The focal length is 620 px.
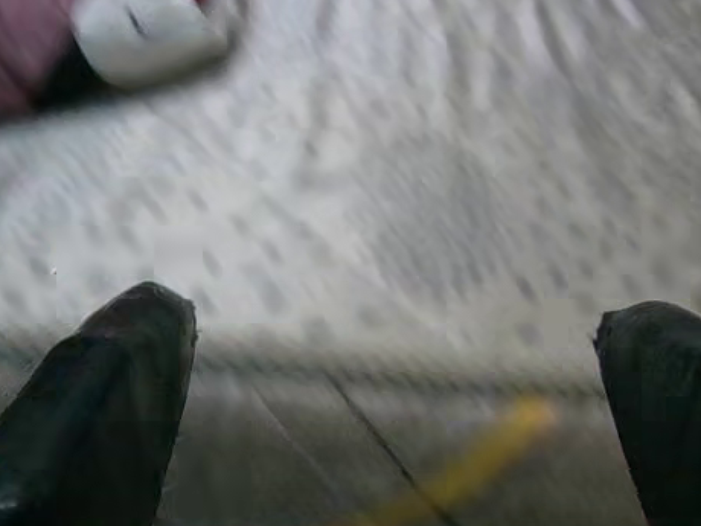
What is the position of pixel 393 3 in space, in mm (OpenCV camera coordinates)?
(28, -165, 405)

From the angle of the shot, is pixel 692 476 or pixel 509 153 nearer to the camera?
pixel 692 476

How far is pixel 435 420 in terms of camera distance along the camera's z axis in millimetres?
188

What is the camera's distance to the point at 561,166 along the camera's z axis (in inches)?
11.38

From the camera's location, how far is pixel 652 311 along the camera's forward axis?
0.093 meters

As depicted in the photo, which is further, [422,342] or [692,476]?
[422,342]

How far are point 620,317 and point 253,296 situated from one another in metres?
0.131

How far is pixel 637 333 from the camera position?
9.0 cm

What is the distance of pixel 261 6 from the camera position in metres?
0.375

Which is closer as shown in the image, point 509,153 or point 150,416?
point 150,416

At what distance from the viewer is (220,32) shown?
0.986 ft

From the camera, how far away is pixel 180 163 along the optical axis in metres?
0.254

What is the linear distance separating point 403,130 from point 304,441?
0.164m

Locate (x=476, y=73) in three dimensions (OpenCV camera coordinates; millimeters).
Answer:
(69, -104, 348)

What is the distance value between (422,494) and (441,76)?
0.229m

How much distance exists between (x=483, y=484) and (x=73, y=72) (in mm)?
228

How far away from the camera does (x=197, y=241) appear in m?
0.222

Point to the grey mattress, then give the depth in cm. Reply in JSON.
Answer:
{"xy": [503, 162], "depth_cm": 28.6}
